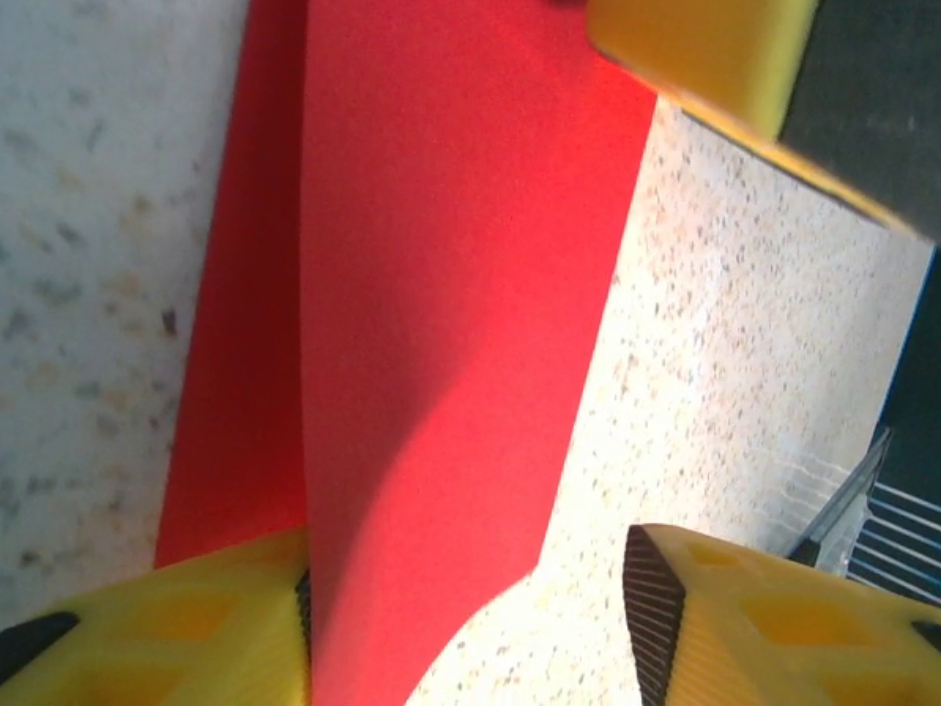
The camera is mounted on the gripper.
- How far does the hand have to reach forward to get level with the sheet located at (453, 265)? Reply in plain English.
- The sheet located at (453, 265) lies ahead of the gripper tips, along the gripper axis, by 34 mm.
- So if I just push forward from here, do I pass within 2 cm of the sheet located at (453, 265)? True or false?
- False
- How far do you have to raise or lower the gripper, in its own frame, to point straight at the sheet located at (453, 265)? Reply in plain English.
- The gripper's vertical error to the sheet located at (453, 265), expressed in its own frame, is 33 mm up.
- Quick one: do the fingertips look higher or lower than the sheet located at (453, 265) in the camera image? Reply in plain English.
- The fingertips are lower in the camera image.
